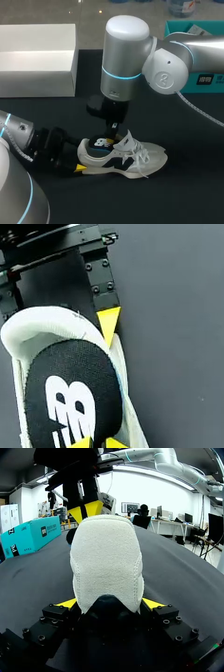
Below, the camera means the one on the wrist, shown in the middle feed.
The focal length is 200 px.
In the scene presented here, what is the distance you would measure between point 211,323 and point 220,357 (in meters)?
0.04

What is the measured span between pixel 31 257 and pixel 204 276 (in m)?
0.19

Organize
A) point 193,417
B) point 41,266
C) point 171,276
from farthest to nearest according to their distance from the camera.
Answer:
point 41,266 > point 171,276 > point 193,417

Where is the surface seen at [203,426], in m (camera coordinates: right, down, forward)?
(0.102, 0.095, 0.185)

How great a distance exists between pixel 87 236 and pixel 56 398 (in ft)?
0.40

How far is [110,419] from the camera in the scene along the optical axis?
0.11 m

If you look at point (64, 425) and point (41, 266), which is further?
point (41, 266)

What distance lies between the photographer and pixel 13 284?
17.0 centimetres

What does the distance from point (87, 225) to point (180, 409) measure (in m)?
0.20

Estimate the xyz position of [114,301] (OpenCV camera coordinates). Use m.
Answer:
(0.002, -0.029, 0.163)

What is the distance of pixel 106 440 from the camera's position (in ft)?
0.33

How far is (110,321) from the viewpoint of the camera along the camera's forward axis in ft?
0.56

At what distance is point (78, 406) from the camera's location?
0.11 metres

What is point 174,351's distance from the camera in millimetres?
206

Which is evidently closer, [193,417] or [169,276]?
[193,417]

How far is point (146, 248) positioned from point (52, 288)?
0.13 meters

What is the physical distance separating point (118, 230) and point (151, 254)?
60 millimetres

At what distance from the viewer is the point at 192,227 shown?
23.9 cm

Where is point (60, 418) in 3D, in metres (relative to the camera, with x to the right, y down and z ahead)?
(-0.030, 0.048, 0.107)

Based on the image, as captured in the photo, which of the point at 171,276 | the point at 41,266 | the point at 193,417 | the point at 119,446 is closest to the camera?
the point at 119,446

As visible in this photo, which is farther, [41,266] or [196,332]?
[41,266]

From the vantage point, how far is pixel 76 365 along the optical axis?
0.11 m

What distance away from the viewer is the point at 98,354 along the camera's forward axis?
114 millimetres
